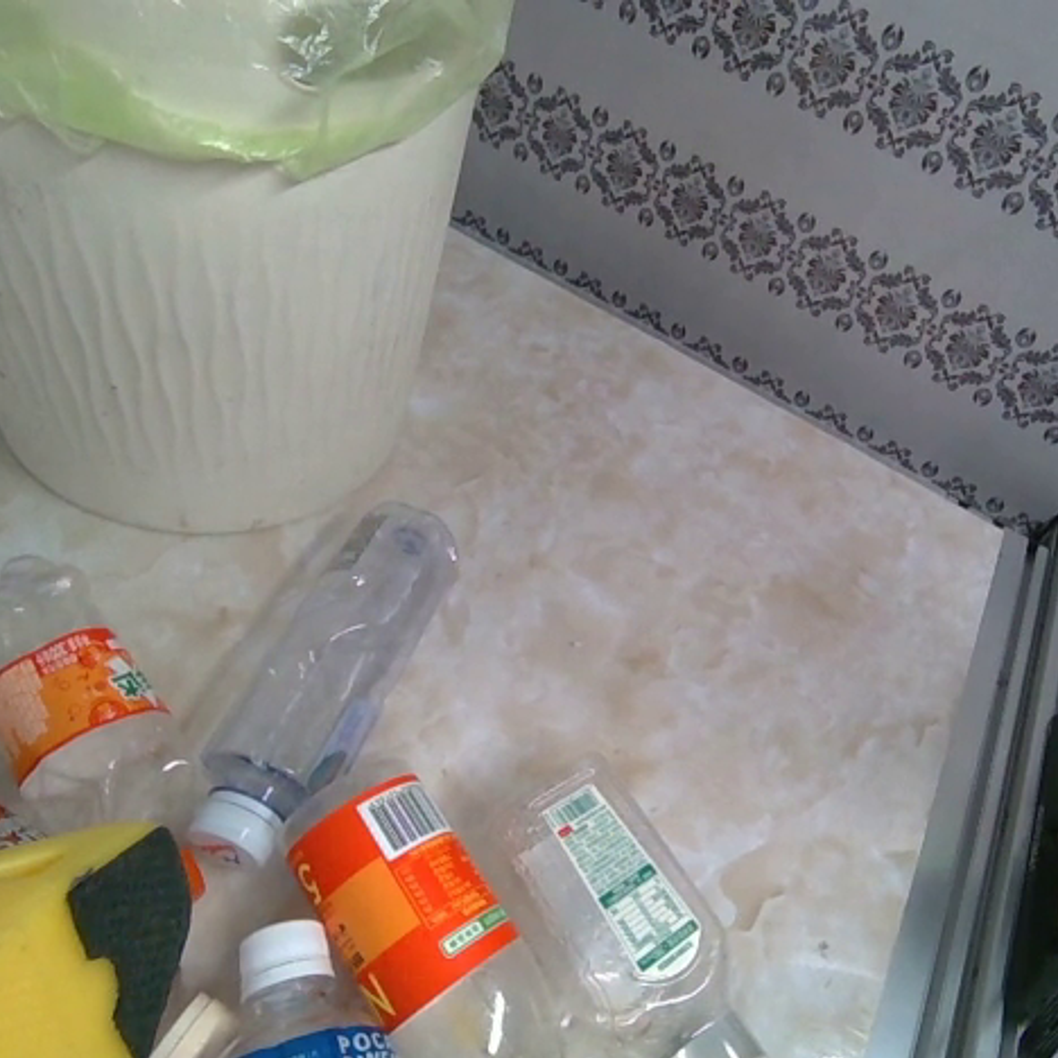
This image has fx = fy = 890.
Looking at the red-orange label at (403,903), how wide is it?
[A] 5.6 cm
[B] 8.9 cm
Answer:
[A] 5.6 cm
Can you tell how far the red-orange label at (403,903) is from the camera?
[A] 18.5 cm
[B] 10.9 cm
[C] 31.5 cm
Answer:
[C] 31.5 cm
